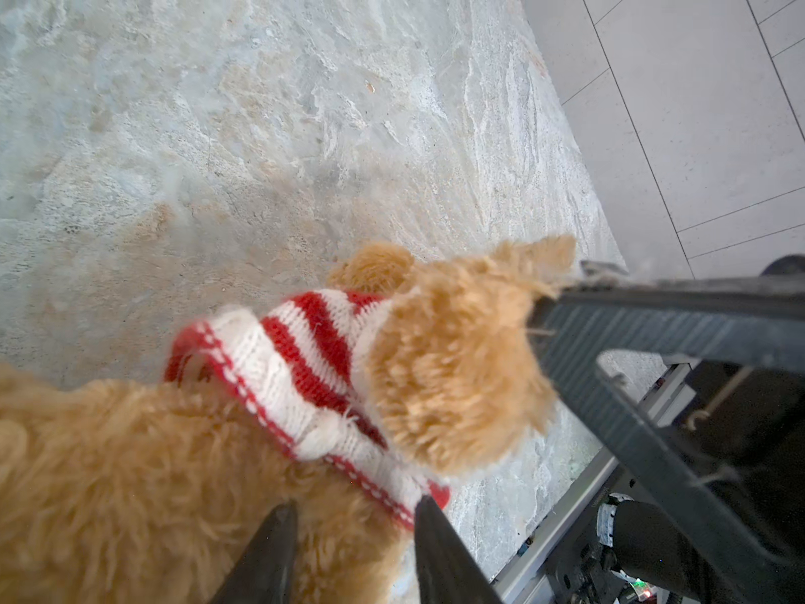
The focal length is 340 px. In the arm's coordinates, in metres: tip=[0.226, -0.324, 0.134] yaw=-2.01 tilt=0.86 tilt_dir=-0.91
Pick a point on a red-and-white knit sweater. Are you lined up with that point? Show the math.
Red-and-white knit sweater: at (288, 359)
Where the gripper would land if lowered vertically: (252, 468)
Offset right in the image ≈ -0.021 m, after correcting for the viewing angle (in raw pixels, the point is right of the landing spot)
Offset up in the image ≈ 0.039 m
Image right, in the arm's axes = (cos(yaw), sin(yaw)) = (cos(-2.01), sin(-2.01)) = (-0.425, -0.905)
Image up, in the arm's axes = (-sin(yaw), cos(yaw)) = (0.905, -0.425)
Move = offset right * image right + offset up * image up = -0.021 * (-0.425, -0.905) + 0.039 * (0.905, -0.425) = (0.044, 0.002) m
New position = tip + move = (0.226, -0.324) + (0.044, 0.002) = (0.270, -0.322) m
Distance to move = sqrt(0.044^2 + 0.002^2) = 0.044 m
Lined up (within 0.02 m)? 0.044 >= 0.02, so no
